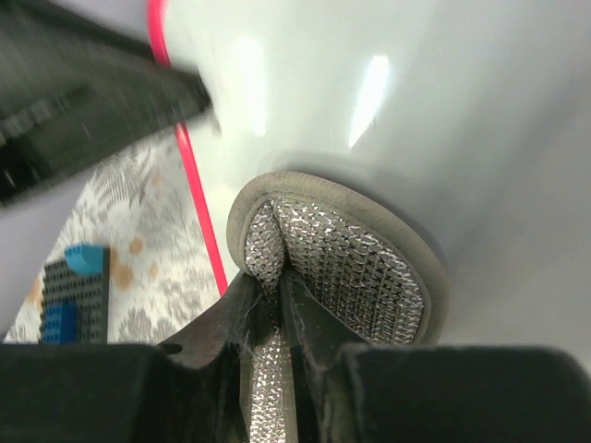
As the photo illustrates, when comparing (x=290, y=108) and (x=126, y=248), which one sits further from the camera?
(x=126, y=248)

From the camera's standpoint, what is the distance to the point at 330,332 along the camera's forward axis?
8.6 centimetres

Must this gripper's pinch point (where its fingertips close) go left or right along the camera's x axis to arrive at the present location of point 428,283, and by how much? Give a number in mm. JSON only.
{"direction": "right", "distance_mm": 52}

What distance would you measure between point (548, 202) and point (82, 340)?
1.598 ft

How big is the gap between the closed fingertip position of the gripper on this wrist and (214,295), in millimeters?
248

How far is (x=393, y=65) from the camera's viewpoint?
0.111 m

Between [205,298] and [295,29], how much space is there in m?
0.316

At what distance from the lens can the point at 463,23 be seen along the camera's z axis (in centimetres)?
10.5

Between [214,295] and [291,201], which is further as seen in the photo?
[214,295]

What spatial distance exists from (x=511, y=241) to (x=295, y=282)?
0.228 feet

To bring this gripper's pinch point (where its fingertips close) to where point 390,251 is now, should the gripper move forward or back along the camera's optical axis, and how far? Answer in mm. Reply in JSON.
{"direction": "back", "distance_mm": 24}

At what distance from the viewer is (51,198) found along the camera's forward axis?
555 mm

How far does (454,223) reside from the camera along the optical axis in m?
0.130

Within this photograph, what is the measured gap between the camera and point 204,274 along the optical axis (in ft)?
1.291

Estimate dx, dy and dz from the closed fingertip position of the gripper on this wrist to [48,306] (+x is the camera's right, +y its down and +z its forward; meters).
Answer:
(-0.297, 0.086, 0.325)

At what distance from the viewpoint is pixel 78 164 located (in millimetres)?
137

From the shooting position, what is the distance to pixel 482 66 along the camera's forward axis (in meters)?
0.109

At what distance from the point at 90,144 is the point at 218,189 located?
0.047m

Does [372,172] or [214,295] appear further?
[214,295]

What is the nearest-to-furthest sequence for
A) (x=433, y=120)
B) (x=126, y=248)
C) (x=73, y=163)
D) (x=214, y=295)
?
1. (x=433, y=120)
2. (x=73, y=163)
3. (x=214, y=295)
4. (x=126, y=248)

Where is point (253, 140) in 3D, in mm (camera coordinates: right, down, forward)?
(-14, -26, 131)

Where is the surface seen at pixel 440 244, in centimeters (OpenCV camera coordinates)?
(4.7, 0.7, 13.3)

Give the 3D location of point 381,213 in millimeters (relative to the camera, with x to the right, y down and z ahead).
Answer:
(25, -2, 121)

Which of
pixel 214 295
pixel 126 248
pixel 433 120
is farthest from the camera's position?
pixel 126 248

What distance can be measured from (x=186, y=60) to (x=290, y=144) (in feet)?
0.141

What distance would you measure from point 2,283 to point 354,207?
645mm

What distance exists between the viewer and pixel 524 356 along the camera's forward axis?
3.4 centimetres
